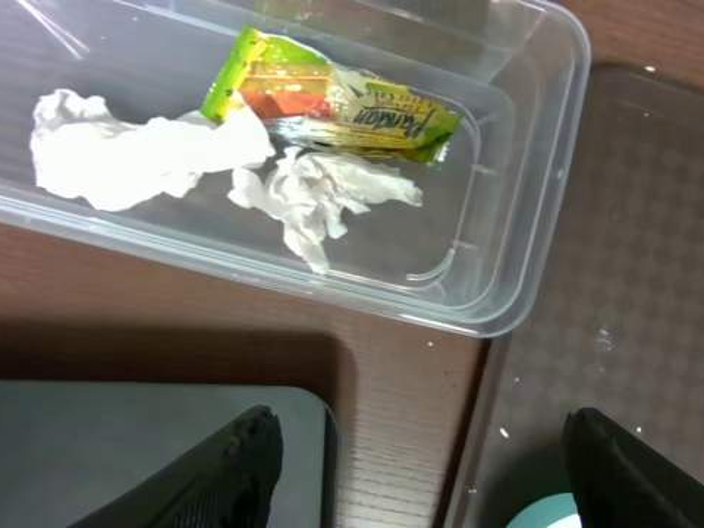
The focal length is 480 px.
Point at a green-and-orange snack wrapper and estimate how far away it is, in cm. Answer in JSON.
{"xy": [338, 110], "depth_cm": 25.7}
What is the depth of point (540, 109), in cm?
20.8
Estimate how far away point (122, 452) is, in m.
0.256
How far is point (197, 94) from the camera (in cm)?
26.6
